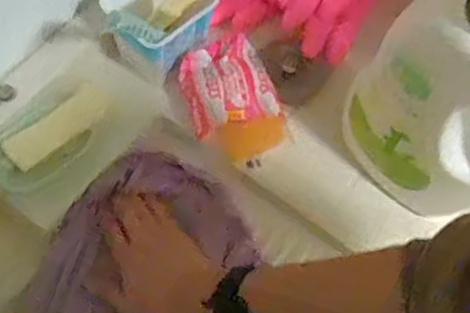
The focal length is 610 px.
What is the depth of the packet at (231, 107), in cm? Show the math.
Opposite edges: (203, 45), (258, 158)
Actual span ≈ 13.8 cm
Span in the image = √((258 − 203)² + (158 − 45)²) = 126 px
Distance = focal length × actual span / span in the image = 610 × 13.8 / 126 = 66.8 cm
